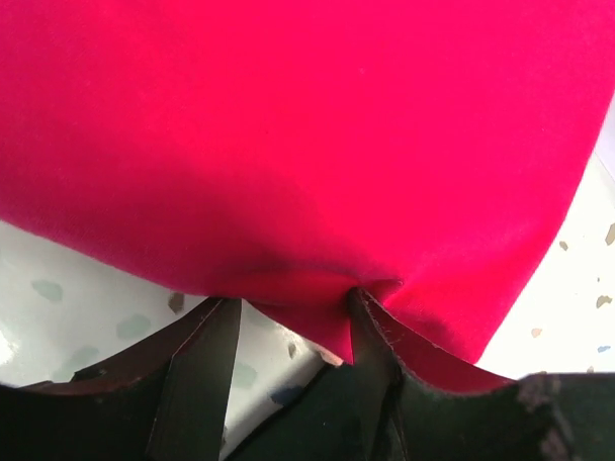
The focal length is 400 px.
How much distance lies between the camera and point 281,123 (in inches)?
5.34

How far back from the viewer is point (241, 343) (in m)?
0.16

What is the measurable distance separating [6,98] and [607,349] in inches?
14.08

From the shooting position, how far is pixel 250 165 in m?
0.13

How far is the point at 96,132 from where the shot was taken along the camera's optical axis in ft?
0.39

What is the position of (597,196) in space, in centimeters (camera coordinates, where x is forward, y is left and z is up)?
(25.8, -19.5, 2.3)

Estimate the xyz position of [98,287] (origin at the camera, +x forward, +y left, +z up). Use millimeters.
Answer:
(142, 75, -21)

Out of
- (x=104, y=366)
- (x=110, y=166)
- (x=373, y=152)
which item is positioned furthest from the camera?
(x=373, y=152)

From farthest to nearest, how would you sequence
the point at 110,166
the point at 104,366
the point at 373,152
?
the point at 373,152, the point at 110,166, the point at 104,366

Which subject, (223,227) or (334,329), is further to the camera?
(334,329)

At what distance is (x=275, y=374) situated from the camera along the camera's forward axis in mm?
171

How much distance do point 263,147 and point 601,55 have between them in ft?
0.49

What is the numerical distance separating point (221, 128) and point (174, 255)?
0.145 feet

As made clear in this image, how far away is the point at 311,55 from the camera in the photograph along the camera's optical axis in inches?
5.41

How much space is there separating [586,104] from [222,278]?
0.17 m

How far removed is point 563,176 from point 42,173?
19.8 cm

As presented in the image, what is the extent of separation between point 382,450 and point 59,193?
113 mm

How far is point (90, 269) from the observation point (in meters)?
0.14

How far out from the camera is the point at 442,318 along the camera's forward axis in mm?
160

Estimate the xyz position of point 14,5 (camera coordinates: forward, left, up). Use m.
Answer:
(0.112, 0.082, 0.063)

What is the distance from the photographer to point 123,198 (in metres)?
0.12

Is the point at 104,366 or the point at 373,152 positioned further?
the point at 373,152

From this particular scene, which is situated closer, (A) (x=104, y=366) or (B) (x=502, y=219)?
(A) (x=104, y=366)
